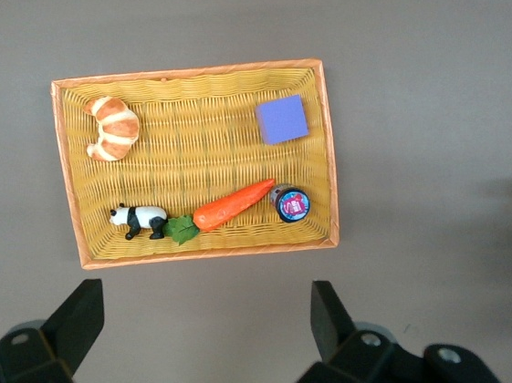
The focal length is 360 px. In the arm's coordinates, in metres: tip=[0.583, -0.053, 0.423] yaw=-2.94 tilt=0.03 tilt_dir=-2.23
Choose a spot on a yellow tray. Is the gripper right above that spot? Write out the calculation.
Yellow tray: pixel (190, 71)
Where the gripper would land: (217, 188)
Gap right in the picture ~ -0.035 m
Gap up in the picture ~ 0.179 m
Picture right, in the arm's axes = (cos(yaw), sin(yaw)) = (cos(-2.94), sin(-2.94)) = (-0.980, -0.200)
Picture up, in the arm's axes = (-sin(yaw), cos(yaw)) = (0.200, -0.980)
Move = gap right * picture right + gap up * picture up = -0.035 * (-0.980, -0.200) + 0.179 * (0.200, -0.980) = (0.070, -0.168) m
New position = tip + move = (0.583, -0.053) + (0.070, -0.168) = (0.653, -0.221) m
Length of the move = sqrt(0.070**2 + (-0.168)**2) = 0.182 m
Lined up (within 0.02 m)? 0.182 >= 0.02, so no
